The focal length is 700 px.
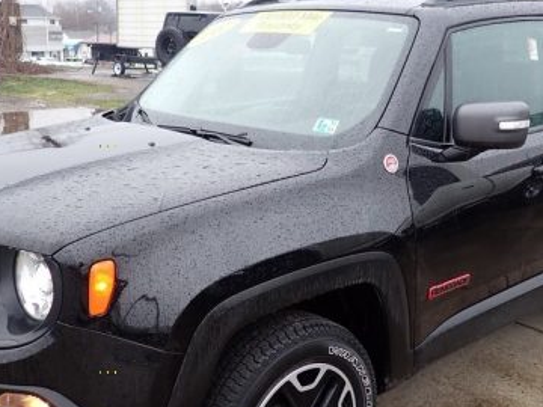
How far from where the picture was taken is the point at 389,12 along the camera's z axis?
9.87ft

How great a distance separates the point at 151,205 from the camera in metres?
2.15

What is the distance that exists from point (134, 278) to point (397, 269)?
1018 mm

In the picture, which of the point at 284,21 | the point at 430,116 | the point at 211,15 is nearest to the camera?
the point at 430,116

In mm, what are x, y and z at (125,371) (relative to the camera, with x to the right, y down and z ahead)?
(-411, 475, 1992)

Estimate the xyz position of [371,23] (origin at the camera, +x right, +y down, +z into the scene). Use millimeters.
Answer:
(433, -777, 3028)

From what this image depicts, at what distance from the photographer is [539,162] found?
124 inches

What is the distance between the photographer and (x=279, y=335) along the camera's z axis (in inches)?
90.7

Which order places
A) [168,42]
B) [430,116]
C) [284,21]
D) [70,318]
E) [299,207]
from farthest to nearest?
[168,42]
[284,21]
[430,116]
[299,207]
[70,318]

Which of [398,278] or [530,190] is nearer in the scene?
[398,278]

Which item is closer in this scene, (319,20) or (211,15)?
(319,20)

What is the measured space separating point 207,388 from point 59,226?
0.66 m

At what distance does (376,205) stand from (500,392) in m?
1.60

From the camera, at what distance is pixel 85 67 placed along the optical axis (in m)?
29.8

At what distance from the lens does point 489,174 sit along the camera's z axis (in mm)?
2924

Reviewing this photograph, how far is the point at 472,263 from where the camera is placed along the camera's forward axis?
291 cm

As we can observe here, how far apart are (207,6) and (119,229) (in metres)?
38.5

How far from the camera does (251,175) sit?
7.87 ft

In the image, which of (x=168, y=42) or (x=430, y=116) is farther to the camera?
(x=168, y=42)

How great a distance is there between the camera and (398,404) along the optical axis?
3.42 metres

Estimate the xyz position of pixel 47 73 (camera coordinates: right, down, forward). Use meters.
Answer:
(-7.62, -4.44, 24.06)

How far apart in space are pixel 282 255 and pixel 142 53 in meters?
22.7

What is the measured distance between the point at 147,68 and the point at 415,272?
2241 cm
